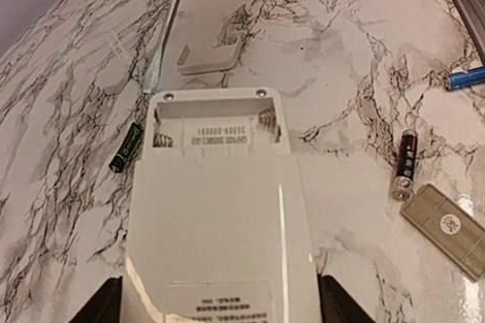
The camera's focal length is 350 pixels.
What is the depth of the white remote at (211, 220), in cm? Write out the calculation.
Physical span: about 5.2 cm
Opposite edges: (129, 220), (308, 220)
Apparent span = 308 - 129 = 179 px
Distance from the camera = focal length * physical span / apparent span = 350 * 5.2 / 179 = 10.2 cm
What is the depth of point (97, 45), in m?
0.42
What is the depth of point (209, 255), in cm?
9.1
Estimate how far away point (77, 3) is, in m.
0.60
